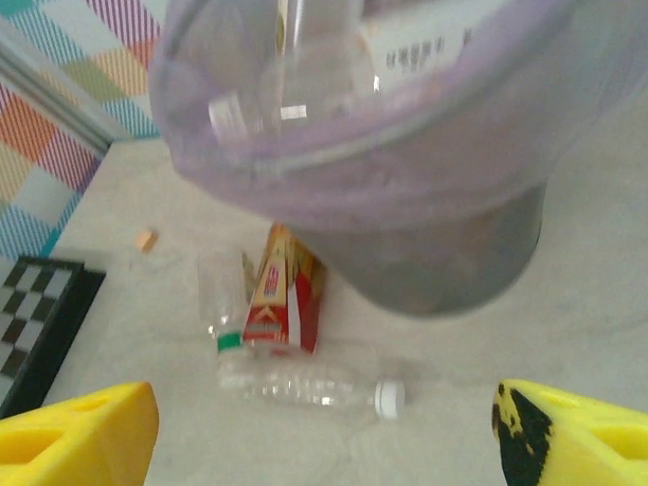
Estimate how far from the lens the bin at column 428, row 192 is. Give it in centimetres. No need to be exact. 19
